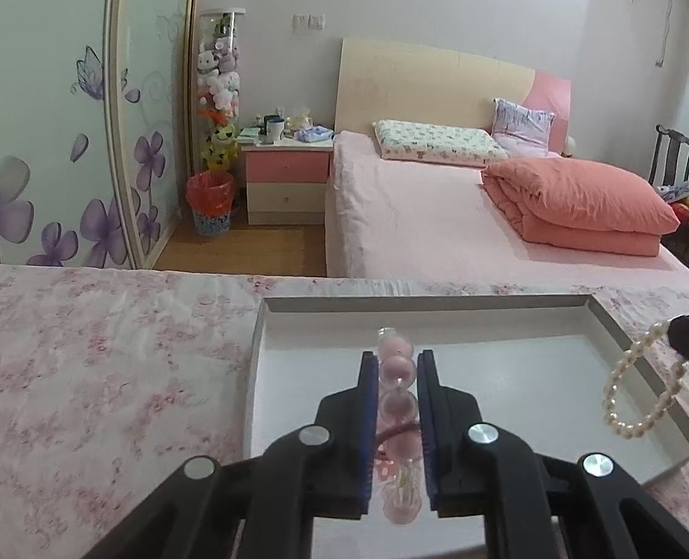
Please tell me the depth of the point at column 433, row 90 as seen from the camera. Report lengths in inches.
75.2 in
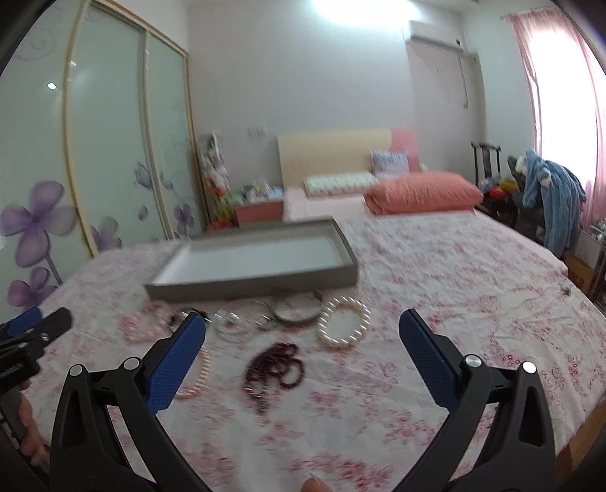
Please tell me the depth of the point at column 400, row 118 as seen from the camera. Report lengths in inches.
83.3 in
